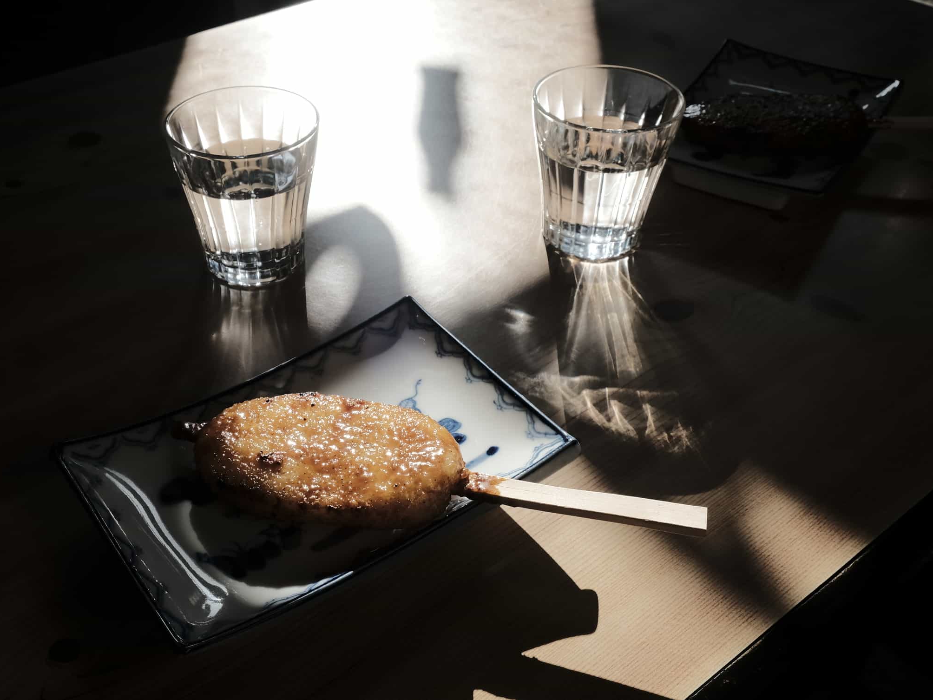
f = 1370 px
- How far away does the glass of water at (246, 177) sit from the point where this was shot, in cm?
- Depth: 71.1 cm.
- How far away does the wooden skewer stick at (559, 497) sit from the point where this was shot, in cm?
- Depth: 58.2 cm.
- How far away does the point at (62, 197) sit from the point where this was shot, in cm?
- Depth: 83.1 cm.
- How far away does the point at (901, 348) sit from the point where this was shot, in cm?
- Depth: 70.7 cm.
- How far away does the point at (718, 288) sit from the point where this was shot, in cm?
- Depth: 75.1 cm.
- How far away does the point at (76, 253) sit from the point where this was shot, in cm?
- Depth: 78.2 cm.
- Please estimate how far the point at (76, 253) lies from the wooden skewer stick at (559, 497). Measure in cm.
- approx 33.8 cm
